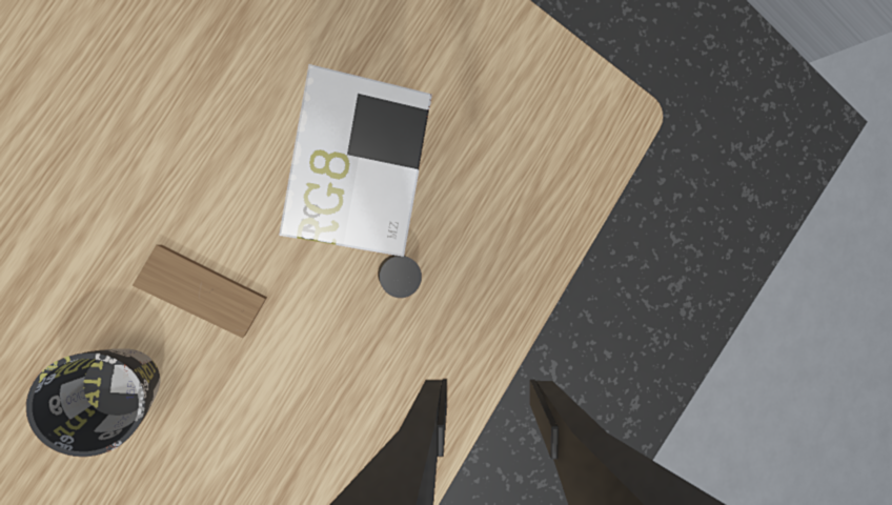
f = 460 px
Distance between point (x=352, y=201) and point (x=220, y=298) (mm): 149 millimeters
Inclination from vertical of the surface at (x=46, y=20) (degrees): 90 deg
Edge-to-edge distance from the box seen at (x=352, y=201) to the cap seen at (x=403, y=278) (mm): 7 millimeters
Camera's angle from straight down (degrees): 11 deg
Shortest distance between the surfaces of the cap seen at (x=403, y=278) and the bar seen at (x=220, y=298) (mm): 67 millimeters
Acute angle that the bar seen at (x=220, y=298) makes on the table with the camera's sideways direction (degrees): 29 deg
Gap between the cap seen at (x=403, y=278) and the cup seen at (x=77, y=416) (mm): 131 millimeters
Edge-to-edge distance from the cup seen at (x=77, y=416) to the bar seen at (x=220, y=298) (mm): 32 millimeters
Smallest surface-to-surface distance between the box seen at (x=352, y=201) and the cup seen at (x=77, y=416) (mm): 109 millimeters
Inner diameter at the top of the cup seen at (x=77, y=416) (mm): 47 millimeters
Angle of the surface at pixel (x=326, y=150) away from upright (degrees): 90 deg
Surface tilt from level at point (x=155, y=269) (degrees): 0 deg
